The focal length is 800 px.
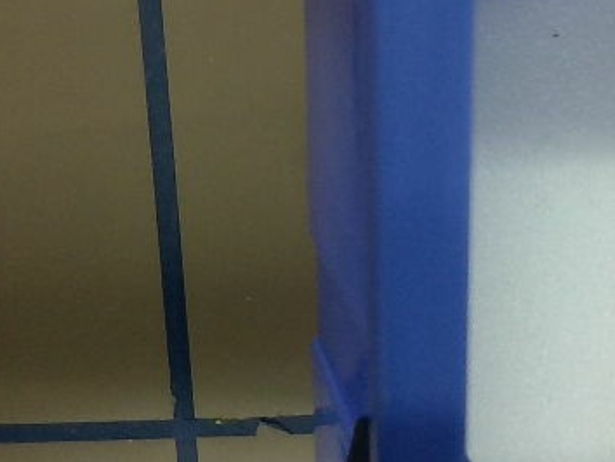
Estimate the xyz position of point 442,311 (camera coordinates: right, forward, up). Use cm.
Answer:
(1.8, 10.8, -1.1)

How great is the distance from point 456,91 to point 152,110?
273 mm

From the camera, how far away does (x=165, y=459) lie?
1.300 feet

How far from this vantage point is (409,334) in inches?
4.29

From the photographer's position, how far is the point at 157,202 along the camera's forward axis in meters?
0.366

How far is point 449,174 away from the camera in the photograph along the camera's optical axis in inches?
4.03

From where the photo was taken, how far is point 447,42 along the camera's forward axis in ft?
0.320

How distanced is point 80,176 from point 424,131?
0.287 meters

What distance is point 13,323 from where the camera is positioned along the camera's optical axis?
38.1 centimetres

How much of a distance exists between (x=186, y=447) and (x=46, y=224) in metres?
0.125

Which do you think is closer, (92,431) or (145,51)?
(145,51)

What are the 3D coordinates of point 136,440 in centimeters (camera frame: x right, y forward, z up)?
(-8.1, 39.4, -9.9)

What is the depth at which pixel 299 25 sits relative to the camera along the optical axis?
34.2 centimetres

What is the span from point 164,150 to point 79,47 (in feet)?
0.187

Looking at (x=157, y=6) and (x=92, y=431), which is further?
(x=92, y=431)

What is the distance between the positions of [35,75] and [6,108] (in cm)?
2.0

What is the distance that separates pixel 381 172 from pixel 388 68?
13mm

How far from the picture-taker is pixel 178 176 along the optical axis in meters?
0.362

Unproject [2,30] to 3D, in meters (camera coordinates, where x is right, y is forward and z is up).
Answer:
(-0.131, 0.348, 0.087)

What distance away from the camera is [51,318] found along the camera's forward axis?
1.245 ft
